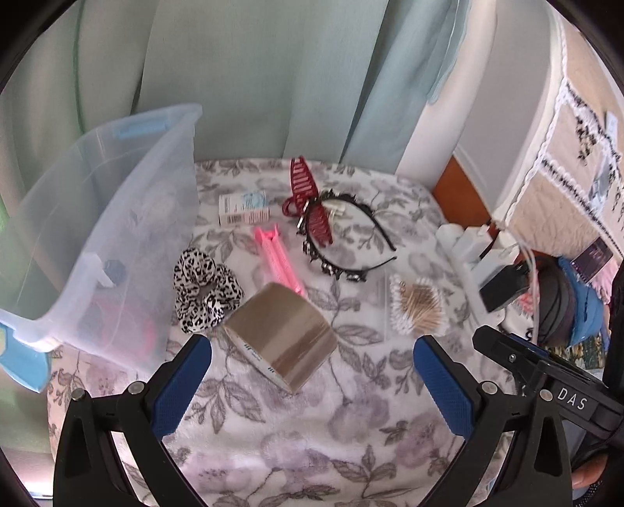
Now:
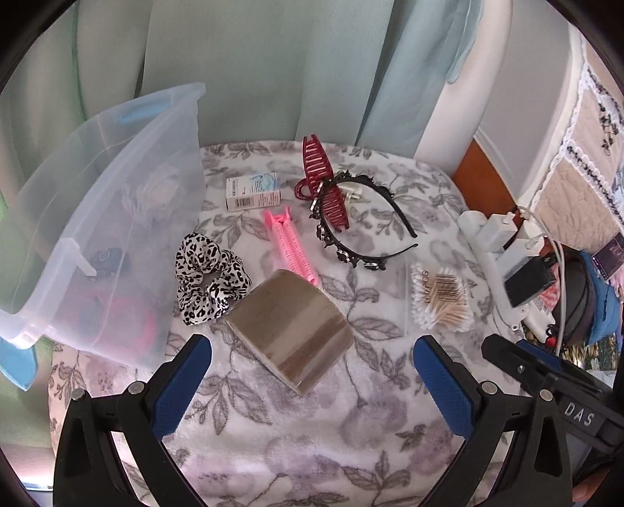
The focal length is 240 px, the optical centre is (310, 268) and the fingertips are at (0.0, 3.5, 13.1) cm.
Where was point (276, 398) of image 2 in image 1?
[268, 398]
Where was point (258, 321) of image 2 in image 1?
[253, 328]
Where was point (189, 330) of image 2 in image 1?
[188, 336]
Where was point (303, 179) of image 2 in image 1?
[290, 198]
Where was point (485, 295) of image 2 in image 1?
[462, 302]
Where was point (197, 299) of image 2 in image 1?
[194, 309]
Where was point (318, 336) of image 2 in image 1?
[305, 341]
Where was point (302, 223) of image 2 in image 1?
[289, 239]
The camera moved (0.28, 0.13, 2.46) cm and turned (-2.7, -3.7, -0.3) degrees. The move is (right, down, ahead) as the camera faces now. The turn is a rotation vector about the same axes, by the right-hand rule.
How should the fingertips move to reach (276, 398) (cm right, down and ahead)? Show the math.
In image 1: (268, 398)
Lens distortion: too large to triangulate
Depth ≈ 18.1 cm
Right of the camera ≈ -2.9 cm
Down from the camera ≈ 11.1 cm
Offset = (right, down, depth) - fingertips = (-2.9, 11.1, 18.1) - (0.0, 3.5, 13.1) = (-2.9, 7.6, 5.0) cm
Between the fingers? no
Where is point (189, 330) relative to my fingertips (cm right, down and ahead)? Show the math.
In image 1: (188, 336)
Lens distortion: too large to triangulate
Depth ≈ 20.6 cm
Right of the camera ≈ -11.8 cm
Down from the camera ≈ 6.1 cm
Offset = (right, down, depth) - fingertips = (-11.8, 6.1, 20.6) - (0.0, 3.5, 13.1) = (-11.8, 2.6, 7.5) cm
Between the fingers? no
